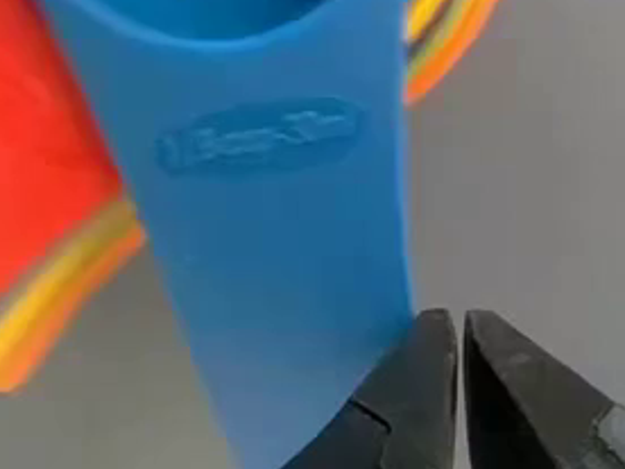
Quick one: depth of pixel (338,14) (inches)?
The z-distance from the camera to pixel (338,14) is 3.3 in.
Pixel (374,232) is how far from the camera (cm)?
Pixel (374,232) appears at a camera distance of 9.7 cm.
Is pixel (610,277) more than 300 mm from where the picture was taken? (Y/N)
N.
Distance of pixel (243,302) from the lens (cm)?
Pixel (243,302) lies at roughly 10.4 cm from the camera.
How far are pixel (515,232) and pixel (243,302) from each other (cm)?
Measured point to point, pixel (515,232) and pixel (243,302) are 7.5 cm apart.
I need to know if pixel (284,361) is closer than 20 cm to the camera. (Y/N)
Y.
